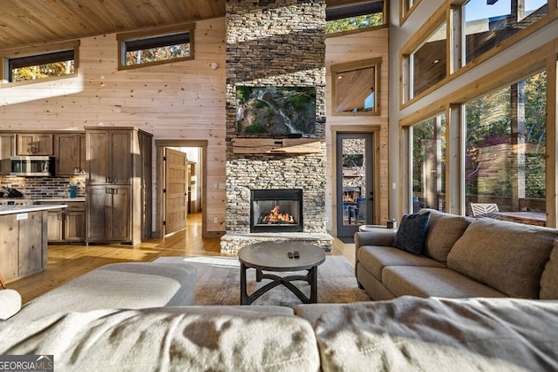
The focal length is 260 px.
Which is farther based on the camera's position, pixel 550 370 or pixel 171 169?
pixel 171 169

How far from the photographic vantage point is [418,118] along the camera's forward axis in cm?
457

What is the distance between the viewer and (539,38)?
240 centimetres

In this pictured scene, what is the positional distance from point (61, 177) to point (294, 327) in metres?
6.77

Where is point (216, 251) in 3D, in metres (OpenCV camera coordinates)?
(-1.10, 1.14, 4.57)

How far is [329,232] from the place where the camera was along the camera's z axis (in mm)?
5708

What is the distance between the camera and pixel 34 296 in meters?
2.75

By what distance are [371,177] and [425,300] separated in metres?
5.40

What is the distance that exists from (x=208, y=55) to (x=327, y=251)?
4.83 metres

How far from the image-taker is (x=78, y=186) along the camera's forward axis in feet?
18.2

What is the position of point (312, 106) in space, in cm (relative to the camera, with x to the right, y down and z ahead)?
(62, -147, 481)

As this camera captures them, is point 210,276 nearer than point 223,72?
Yes

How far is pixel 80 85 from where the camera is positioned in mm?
5712

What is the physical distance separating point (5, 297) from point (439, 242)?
2.94 metres

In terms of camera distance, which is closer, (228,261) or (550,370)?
(550,370)

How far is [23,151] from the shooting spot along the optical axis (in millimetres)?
5288

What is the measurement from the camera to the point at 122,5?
4.95 metres

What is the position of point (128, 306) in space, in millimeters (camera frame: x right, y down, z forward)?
(-788, 629, 1371)

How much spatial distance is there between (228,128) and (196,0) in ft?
8.65

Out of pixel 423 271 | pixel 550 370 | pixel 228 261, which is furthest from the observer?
pixel 228 261

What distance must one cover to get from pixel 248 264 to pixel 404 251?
1.63 metres

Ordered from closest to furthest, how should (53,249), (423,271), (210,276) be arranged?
(423,271)
(210,276)
(53,249)

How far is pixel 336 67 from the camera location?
5.73m
